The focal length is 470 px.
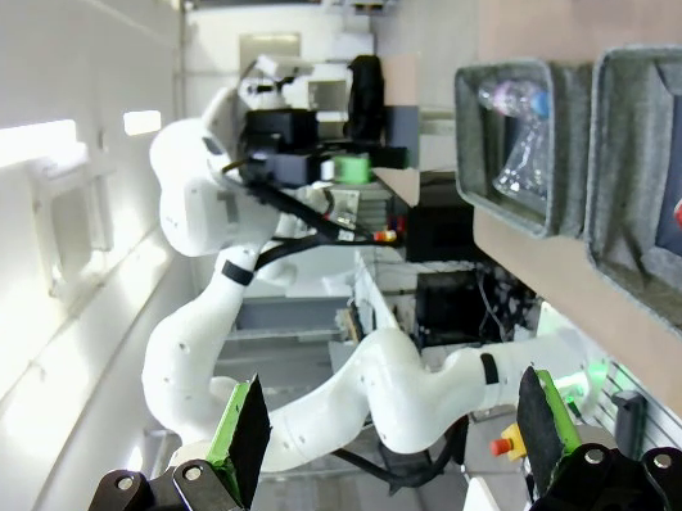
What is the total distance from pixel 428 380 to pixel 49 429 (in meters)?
2.226

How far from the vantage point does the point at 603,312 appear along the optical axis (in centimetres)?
50.8

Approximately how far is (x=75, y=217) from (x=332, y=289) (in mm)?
1688

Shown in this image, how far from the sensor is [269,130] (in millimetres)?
499

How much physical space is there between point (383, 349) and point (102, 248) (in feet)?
9.398

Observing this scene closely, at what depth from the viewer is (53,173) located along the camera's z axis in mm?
2348

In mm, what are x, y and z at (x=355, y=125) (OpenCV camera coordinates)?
(64, -619, 2165)

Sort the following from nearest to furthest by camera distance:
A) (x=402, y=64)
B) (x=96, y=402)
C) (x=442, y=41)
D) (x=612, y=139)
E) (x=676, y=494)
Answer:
(x=676, y=494) < (x=612, y=139) < (x=402, y=64) < (x=96, y=402) < (x=442, y=41)

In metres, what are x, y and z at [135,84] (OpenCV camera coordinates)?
(-1.856, -1.536, 3.746)

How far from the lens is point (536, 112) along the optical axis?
56.2cm

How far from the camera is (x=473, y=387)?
73.1 cm

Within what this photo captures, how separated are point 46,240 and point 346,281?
1.758 meters

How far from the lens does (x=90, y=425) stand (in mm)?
2515

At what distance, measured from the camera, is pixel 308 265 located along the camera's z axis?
270.0cm

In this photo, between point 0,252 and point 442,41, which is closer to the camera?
point 0,252

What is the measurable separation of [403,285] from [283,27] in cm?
389.8

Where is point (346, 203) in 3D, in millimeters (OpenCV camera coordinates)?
(23, -237, 2127)

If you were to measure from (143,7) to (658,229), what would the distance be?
4.719 metres

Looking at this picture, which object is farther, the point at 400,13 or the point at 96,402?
the point at 400,13

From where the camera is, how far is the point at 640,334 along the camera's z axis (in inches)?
17.23

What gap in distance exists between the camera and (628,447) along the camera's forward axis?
583 mm

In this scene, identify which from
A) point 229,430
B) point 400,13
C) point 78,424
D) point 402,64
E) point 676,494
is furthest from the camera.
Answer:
point 400,13

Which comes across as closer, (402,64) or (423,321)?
(402,64)
